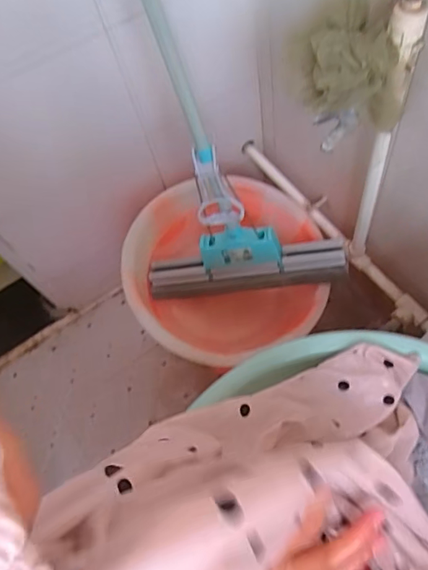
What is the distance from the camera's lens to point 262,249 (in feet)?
2.83

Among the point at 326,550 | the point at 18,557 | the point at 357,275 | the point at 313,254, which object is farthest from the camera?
the point at 357,275

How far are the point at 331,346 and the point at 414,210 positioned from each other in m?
0.43

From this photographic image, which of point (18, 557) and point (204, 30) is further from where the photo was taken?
point (204, 30)

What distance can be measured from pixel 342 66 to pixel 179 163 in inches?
21.69

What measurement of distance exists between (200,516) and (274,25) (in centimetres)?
94.4

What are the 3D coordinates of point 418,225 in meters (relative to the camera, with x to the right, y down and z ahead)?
(0.388, -0.113, 0.881)

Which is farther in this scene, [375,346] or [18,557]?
[375,346]

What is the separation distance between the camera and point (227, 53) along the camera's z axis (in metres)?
0.97

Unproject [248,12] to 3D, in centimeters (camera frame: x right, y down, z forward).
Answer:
(6.9, -55.4, 93.9)

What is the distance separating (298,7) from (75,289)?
0.84 m

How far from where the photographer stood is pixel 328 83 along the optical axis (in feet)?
1.81

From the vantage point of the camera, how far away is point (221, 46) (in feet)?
3.17

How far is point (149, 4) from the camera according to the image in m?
0.74

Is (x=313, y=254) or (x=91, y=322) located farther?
(x=91, y=322)

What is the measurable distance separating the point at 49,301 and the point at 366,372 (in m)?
0.94

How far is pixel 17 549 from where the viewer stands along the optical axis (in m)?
0.15

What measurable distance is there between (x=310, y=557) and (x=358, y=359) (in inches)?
9.13

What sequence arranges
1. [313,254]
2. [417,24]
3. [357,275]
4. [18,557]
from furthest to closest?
[357,275], [313,254], [417,24], [18,557]

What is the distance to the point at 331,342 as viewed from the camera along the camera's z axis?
0.56m

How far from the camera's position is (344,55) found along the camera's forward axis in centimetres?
53.5

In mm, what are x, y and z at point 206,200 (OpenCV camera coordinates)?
(-10, -136, 774)

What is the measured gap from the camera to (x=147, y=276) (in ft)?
3.16
